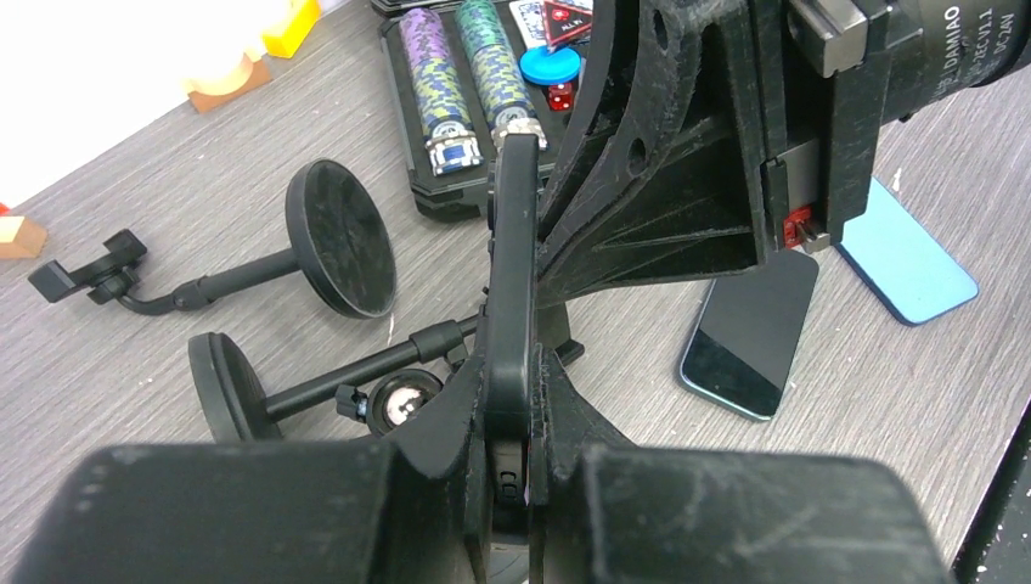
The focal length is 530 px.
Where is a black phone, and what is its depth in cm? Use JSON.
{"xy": [739, 353], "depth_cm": 37.5}
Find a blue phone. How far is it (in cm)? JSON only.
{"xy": [903, 264], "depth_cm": 40.9}
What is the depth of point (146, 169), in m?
0.469
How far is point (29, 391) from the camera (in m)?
0.376
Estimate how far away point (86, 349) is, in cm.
39.0
